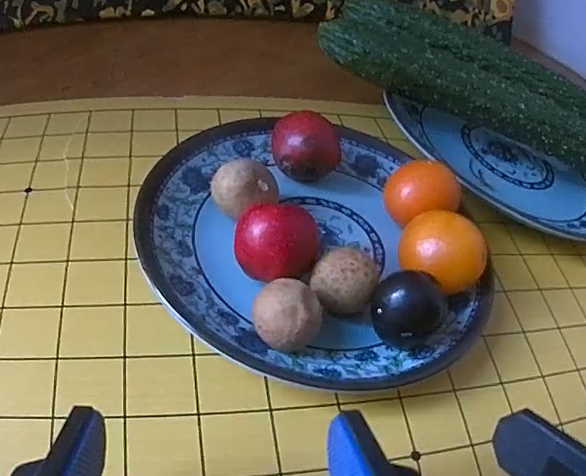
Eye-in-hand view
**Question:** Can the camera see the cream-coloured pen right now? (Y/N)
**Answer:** N

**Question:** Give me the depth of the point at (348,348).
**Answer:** approx. 17.3 centimeters

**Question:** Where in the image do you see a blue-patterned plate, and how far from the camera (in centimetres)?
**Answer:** (157,255), 17.6 centimeters

